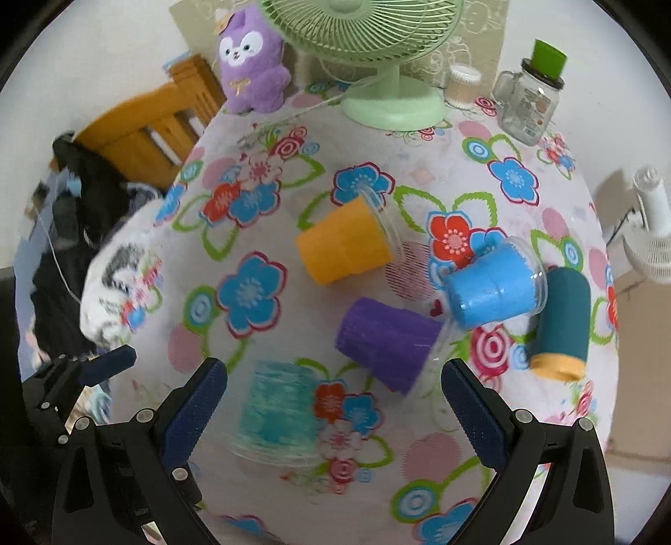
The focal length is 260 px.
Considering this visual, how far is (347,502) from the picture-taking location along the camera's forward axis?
19.2 cm

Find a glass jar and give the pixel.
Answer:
(531, 101)

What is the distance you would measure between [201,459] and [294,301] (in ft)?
0.73

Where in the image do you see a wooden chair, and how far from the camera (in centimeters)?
(147, 130), 50.2 centimeters

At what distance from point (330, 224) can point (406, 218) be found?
0.343ft

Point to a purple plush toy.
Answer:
(252, 63)

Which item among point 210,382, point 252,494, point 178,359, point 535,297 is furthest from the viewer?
point 178,359

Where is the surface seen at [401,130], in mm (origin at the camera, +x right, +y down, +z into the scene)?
(100, -232, 322)

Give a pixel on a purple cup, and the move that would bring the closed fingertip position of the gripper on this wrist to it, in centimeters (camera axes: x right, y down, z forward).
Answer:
[388, 342], offset (3.8, 0.3, 5.0)

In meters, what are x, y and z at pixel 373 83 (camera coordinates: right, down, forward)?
(0.062, -0.321, 0.310)

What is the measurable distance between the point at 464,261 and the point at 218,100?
577 millimetres

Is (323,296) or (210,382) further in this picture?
(323,296)

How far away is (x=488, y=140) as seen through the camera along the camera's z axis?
30.2 centimetres

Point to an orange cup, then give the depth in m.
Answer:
(346, 247), 0.215 m

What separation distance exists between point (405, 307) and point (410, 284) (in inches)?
0.95

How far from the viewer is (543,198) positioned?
26.0 centimetres

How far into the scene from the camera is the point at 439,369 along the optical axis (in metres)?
0.22

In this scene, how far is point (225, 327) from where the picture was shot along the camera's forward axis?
26.8cm

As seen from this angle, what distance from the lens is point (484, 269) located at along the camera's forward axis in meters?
0.19

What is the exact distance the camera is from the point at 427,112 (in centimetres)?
31.2

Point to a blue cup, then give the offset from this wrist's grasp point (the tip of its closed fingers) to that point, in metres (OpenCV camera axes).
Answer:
(493, 289), offset (0.130, -0.034, 0.053)

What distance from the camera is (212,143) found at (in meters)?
0.38

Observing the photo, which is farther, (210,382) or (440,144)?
(440,144)
